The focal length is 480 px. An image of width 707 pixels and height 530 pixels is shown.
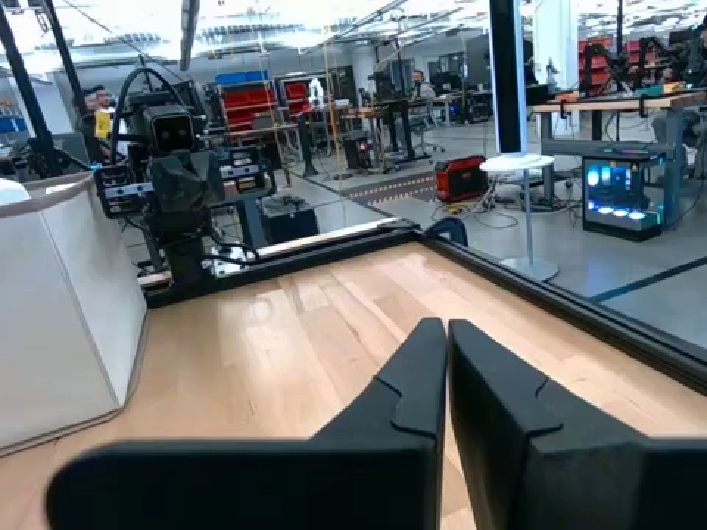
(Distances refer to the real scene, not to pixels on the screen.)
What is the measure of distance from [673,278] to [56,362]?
284.5cm

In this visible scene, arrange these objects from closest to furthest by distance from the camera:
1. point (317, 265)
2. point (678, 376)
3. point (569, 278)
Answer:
point (678, 376) → point (317, 265) → point (569, 278)

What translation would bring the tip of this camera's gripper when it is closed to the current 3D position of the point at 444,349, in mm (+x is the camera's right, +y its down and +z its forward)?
(-5, -3, -21)

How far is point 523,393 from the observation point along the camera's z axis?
66 mm

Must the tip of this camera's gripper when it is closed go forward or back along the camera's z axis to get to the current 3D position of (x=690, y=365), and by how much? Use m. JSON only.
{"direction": "forward", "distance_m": 0.257}

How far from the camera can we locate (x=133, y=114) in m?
0.566

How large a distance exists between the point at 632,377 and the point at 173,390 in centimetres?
43.8

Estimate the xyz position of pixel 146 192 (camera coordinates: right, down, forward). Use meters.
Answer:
(-0.228, -0.081, 0.554)

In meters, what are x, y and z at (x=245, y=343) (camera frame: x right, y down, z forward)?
(-0.126, 0.093, 0.575)

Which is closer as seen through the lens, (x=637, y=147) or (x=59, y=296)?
(x=59, y=296)

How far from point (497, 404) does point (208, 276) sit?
72.5 centimetres

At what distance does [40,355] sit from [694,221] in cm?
389.2

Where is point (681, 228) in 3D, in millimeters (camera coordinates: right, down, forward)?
(2289, -253, 3081)

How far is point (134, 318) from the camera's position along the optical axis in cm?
61.5

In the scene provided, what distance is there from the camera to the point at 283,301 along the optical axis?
2.228 feet

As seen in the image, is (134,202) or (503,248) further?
(503,248)

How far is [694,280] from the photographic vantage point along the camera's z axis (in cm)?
239.2

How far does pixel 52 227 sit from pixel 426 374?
0.424 metres

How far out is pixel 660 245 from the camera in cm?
290.9

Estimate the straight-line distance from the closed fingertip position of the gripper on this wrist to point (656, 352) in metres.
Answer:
0.384

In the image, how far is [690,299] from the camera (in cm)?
221.0

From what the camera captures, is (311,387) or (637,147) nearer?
(311,387)

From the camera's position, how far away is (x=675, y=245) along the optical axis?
286.5 cm

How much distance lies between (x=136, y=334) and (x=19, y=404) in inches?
6.97

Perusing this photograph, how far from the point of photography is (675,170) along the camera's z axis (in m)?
2.982

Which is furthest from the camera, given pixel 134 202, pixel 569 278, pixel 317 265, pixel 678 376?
pixel 569 278

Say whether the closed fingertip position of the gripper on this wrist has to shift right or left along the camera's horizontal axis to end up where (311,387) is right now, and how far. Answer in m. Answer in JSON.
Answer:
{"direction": "left", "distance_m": 0.061}
